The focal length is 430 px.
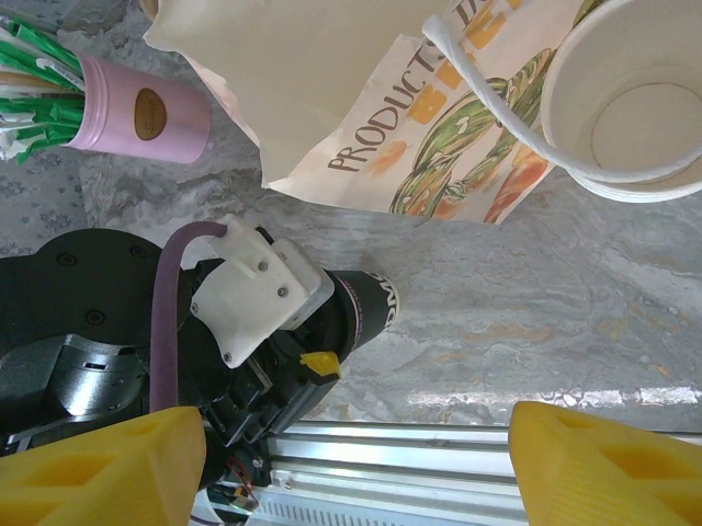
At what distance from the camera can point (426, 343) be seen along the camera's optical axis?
0.414 meters

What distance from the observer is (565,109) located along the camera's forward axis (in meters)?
0.219

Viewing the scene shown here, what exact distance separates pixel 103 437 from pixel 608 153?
1.003 ft

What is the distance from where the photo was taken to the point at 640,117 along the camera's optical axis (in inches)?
10.32

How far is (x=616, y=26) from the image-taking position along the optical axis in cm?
19.2

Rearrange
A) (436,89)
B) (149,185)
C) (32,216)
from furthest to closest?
(32,216)
(149,185)
(436,89)

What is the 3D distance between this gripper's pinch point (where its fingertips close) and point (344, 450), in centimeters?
42.4

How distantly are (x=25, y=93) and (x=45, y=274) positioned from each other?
417 mm

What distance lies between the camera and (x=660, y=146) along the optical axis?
25.6 cm

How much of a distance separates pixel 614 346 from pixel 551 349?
0.046m

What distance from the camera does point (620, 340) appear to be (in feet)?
1.063

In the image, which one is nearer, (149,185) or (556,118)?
(556,118)

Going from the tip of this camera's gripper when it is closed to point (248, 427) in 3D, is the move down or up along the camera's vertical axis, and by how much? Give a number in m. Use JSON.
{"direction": "down", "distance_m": 0.071}

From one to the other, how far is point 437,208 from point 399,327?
0.674 feet

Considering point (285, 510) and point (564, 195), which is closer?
point (564, 195)

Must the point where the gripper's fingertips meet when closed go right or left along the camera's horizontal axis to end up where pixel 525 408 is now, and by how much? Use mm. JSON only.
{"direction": "right", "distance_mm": 34}

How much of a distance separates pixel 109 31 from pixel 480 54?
751 mm

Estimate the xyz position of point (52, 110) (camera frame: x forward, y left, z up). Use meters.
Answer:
(0.404, 0.287, 0.147)

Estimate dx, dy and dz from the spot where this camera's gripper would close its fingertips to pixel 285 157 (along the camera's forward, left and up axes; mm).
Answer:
(46, 23, 70)

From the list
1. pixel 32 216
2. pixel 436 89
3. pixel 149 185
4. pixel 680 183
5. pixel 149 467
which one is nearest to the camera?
pixel 149 467

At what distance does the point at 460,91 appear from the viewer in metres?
0.163

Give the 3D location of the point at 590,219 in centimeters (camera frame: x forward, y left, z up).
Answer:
(32.9, -18.4, 3.4)

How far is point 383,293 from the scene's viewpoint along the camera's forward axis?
397 millimetres

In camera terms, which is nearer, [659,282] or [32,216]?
[659,282]

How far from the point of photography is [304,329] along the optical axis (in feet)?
1.085

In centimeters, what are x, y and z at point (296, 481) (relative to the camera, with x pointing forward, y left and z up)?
(52.4, 6.9, -26.9)

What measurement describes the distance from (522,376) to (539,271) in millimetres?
92
